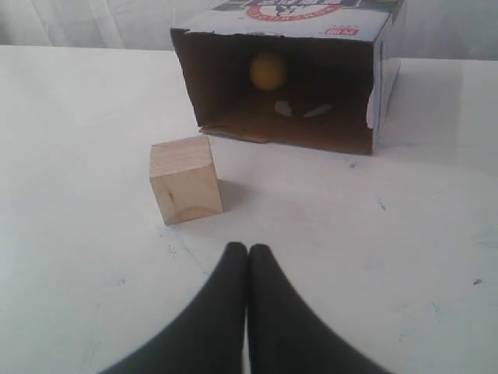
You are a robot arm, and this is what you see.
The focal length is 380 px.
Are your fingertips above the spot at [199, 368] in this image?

yes

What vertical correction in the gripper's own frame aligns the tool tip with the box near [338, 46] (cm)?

up 5.4 cm

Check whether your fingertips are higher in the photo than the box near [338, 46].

no

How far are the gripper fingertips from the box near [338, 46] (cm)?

31.9 cm

